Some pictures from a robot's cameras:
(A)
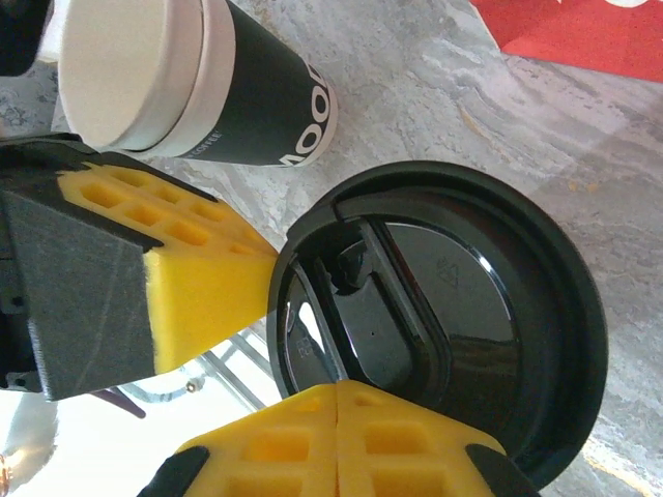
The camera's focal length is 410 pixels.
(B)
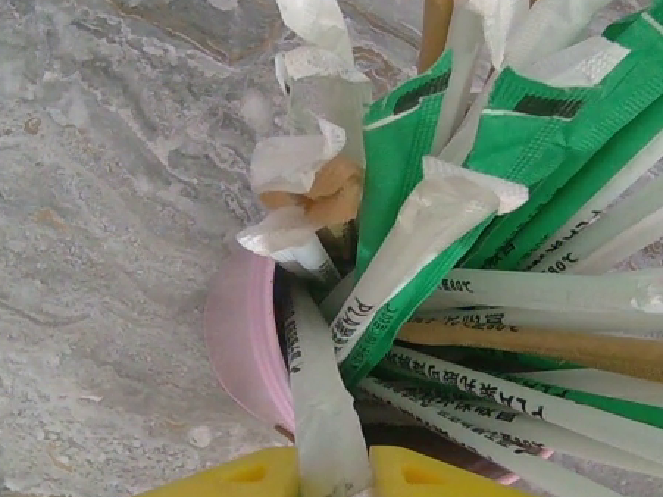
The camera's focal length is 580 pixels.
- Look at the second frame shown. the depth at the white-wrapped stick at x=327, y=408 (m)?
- around 0.101 metres
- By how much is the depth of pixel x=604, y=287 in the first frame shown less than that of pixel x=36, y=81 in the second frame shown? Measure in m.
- 0.114 metres
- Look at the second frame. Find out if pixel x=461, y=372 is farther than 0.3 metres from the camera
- nope
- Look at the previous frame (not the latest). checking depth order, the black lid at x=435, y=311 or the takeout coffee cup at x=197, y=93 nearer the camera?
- the black lid
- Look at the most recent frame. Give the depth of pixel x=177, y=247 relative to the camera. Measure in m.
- around 0.290 metres
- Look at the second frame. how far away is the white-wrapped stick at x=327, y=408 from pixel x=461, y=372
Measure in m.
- around 0.076 metres
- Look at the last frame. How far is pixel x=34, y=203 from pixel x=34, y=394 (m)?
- around 0.090 metres
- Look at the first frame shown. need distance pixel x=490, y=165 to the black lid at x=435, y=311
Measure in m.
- around 0.130 metres
